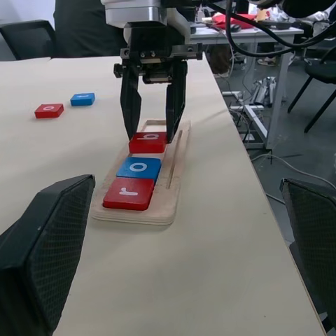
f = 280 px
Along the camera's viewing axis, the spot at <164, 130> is 32.9 centimeters out.
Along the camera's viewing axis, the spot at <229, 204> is 22.8 centimeters out.
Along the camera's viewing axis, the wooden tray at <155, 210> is 20.8 centimeters out.
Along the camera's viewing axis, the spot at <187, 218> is 21.6 centimeters out.
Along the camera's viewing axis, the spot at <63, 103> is 45.3 centimeters out.
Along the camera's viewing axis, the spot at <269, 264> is 17.5 centimeters out.
